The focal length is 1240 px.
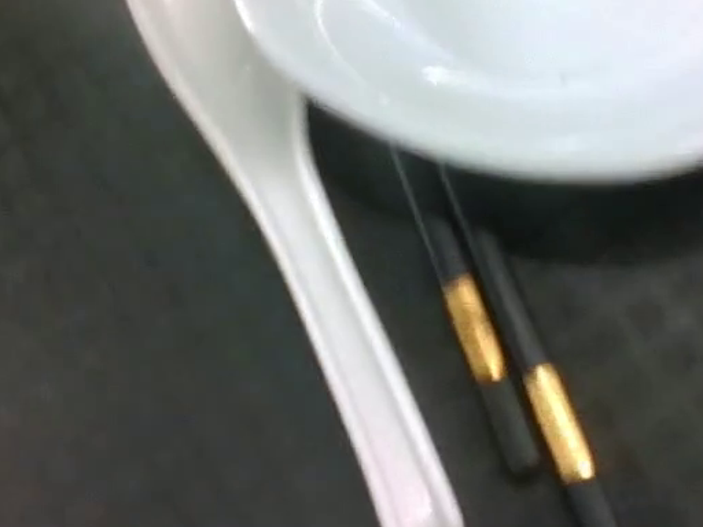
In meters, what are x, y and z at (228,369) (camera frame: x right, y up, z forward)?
(-0.027, -0.024, 0.281)

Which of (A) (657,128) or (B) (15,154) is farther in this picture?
(B) (15,154)

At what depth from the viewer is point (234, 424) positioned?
0.276 meters

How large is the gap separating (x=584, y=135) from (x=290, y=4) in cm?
7.3

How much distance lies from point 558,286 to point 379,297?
40 millimetres

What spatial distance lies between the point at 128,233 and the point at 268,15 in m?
0.064

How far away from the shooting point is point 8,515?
0.280 meters

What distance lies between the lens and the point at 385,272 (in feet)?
0.927

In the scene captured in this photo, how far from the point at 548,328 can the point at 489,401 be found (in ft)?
0.071

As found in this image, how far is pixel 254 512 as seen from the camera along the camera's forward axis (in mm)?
268

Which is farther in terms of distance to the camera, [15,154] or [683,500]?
[15,154]

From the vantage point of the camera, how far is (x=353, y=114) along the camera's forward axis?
26.1cm

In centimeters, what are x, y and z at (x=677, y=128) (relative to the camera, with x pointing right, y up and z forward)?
(6.5, 2.7, 24.4)

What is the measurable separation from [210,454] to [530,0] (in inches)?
5.09

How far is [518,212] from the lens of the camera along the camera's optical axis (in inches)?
11.06

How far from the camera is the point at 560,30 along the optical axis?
0.950 feet

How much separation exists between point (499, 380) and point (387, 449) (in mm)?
28

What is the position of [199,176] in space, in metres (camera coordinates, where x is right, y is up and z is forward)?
(-0.036, 0.021, 0.300)

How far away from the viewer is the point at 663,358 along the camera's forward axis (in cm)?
26.2

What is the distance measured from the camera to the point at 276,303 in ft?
0.932
